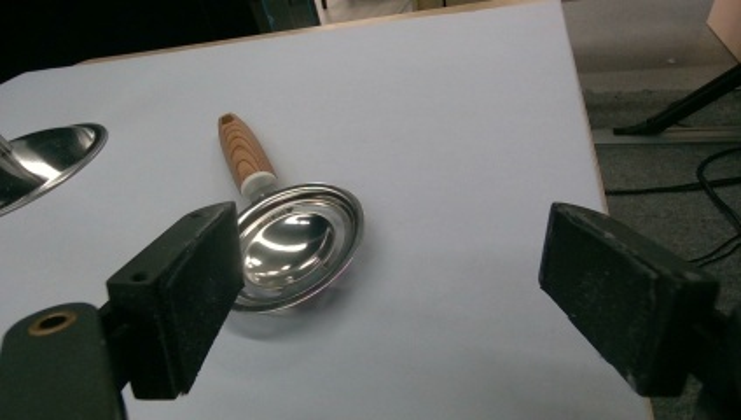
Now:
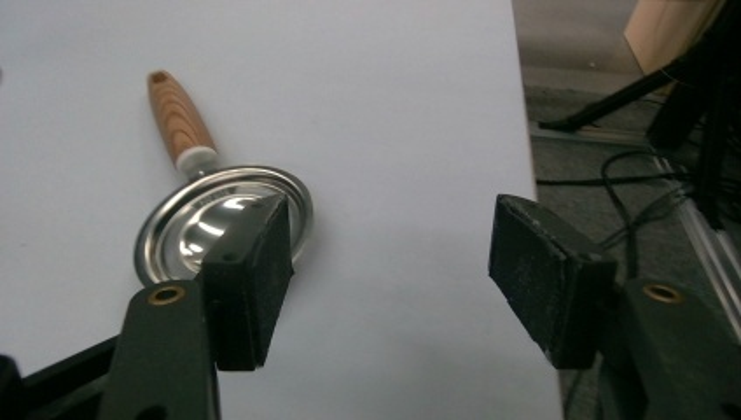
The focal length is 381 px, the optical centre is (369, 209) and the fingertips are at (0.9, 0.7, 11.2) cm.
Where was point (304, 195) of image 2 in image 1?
[356, 207]
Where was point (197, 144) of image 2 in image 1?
[257, 170]
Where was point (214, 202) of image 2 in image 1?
[274, 220]
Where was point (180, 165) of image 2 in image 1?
[244, 190]
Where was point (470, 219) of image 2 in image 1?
[531, 231]
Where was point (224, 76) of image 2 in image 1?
[283, 111]
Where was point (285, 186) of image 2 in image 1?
[339, 200]
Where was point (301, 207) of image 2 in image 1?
[353, 218]
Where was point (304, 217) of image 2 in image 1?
[356, 227]
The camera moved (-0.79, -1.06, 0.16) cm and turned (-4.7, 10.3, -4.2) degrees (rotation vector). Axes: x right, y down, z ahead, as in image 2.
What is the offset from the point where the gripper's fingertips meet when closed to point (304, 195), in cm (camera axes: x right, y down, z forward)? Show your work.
Same point in image 1: (356, 207)
Lens distortion: small
Corrected for the turn = (356, 207) rotated by (4.7, -10.3, 4.2) degrees = (287, 172)
Parallax in y = 172 - 195 = -23 px
Pixels from centre = 172 - 209 = -37 px
Depth = (focal length * move down - pixels from centre * move ahead) / parallax = (381 * (-1.06) - (-37) * 0.16) / (-23) = (-403.86 - (-5.92)) / (-23) = -397.94 / (-23) = 17.3 cm
Right of the camera = (x - centre x) * depth / focal length = (304 - 369) * 17.3 / 381 = -3.0 cm
Down from the camera = (y - centre y) * depth / focal length = (195 - 209) * 17.3 / 381 = -0.6 cm
From the fingertips = (right, down, depth) - fingertips = (-3.0, -0.6, 17.3) - (0.9, 0.7, 11.2) = (-3.9, -1.3, 6.1) cm
Between the fingers? no
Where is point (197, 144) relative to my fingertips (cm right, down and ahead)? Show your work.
Same point in image 1: (257, 170)
Lens distortion: small
Corrected for the turn = (257, 170) rotated by (4.7, -10.3, 4.2) degrees = (180, 122)
Parallax in y = 122 - 144 = -22 px
Pixels from centre = 122 - 209 = -87 px
Depth = (focal length * move down - pixels from centre * move ahead) / parallax = (381 * (-1.06) - (-87) * 0.16) / (-22) = (-403.86 - (-13.92)) / (-22) = -389.94 / (-22) = 17.7 cm
Right of the camera = (x - centre x) * depth / focal length = (197 - 369) * 17.7 / 381 = -8.0 cm
Down from the camera = (y - centre y) * depth / focal length = (144 - 209) * 17.7 / 381 = -3.0 cm
From the fingertips = (right, down, depth) - fingertips = (-8.0, -3.0, 17.7) - (0.9, 0.7, 11.2) = (-8.9, -3.7, 6.5) cm
Between the fingers? no
